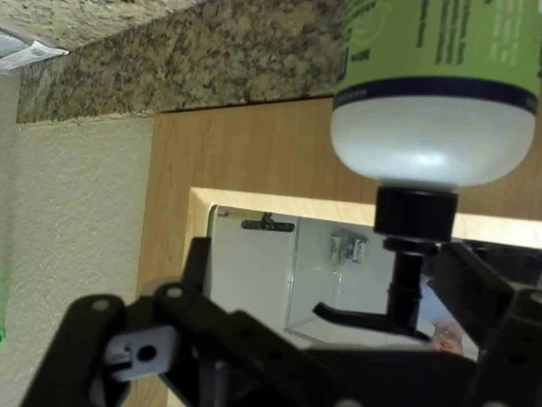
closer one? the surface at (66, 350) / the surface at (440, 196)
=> the surface at (66, 350)
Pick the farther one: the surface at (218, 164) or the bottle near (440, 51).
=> the surface at (218, 164)
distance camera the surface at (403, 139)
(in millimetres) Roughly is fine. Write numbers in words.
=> one hundred thirty-four millimetres
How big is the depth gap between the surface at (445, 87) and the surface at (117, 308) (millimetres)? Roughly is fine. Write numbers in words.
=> twenty-two millimetres
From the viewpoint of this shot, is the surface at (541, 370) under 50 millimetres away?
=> no
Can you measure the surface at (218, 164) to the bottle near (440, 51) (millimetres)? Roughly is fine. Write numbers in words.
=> one hundred seventy-three millimetres
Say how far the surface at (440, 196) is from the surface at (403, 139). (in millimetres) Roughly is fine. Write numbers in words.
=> twenty-six millimetres
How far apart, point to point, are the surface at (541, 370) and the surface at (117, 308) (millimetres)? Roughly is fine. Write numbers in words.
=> ninety-four millimetres
